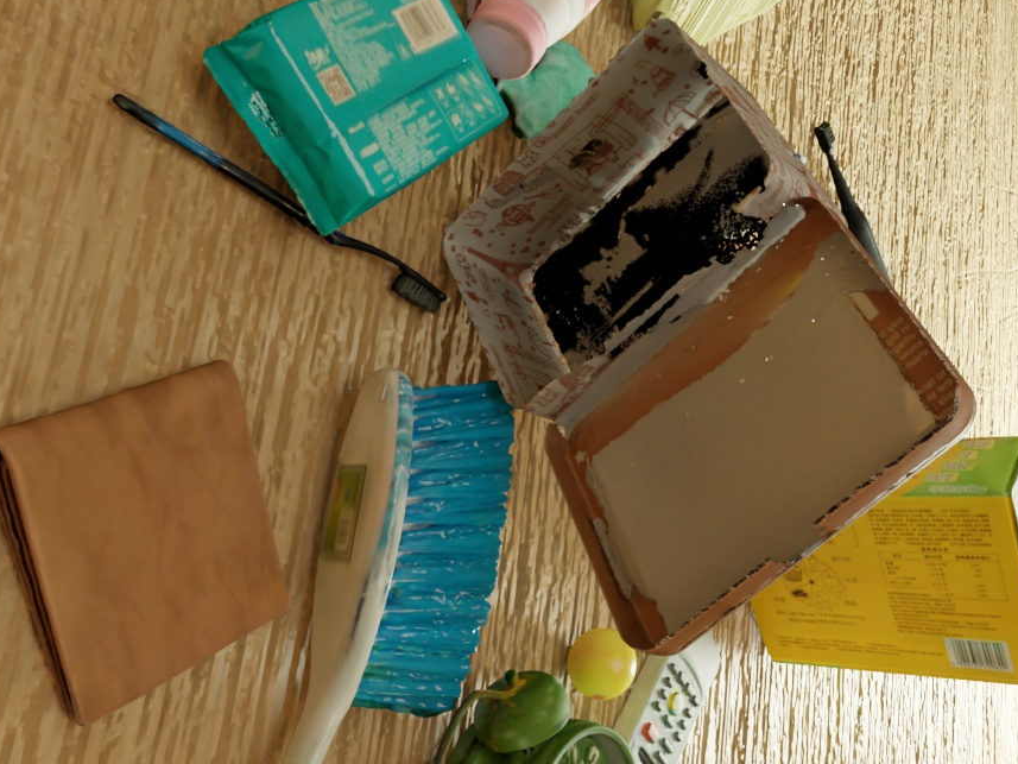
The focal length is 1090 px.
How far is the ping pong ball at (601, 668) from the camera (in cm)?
62.9
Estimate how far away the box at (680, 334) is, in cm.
51.0
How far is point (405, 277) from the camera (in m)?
0.493
